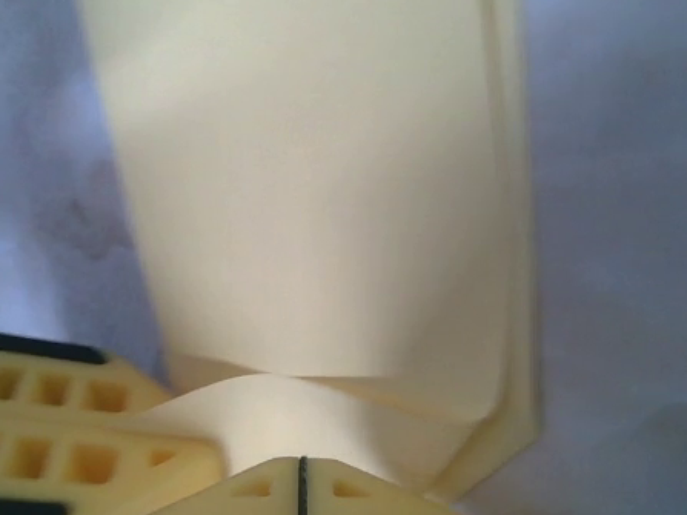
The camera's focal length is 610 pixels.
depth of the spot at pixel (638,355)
7.1 cm
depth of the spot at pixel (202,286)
13.4 cm
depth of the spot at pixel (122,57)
13.9 cm
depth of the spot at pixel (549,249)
7.6 cm
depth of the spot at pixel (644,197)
6.7 cm
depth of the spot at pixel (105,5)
14.0 cm
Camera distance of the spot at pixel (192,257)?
13.5 cm
